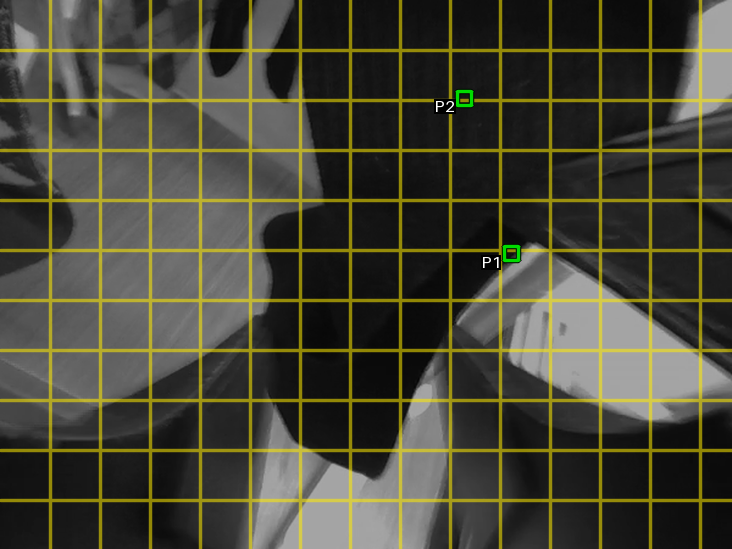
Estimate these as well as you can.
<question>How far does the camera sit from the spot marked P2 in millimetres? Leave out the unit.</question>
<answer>89</answer>
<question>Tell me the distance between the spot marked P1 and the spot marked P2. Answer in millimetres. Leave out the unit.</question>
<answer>34</answer>
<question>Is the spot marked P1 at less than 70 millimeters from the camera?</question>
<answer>No.</answer>
